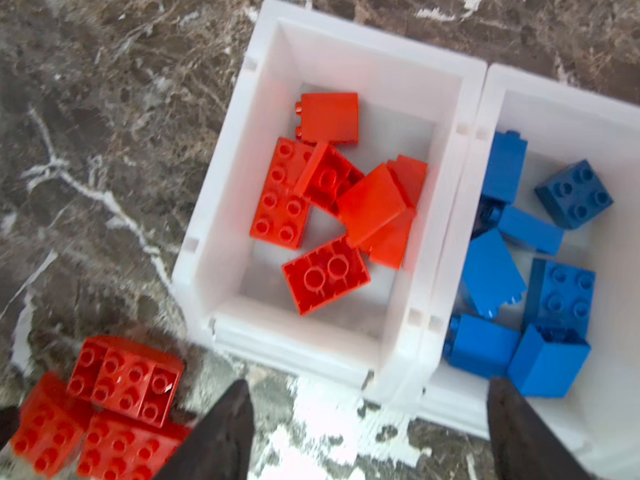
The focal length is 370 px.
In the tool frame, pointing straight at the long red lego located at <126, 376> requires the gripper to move down.
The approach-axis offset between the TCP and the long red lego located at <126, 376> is 91 mm.
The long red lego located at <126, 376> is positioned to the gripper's left.
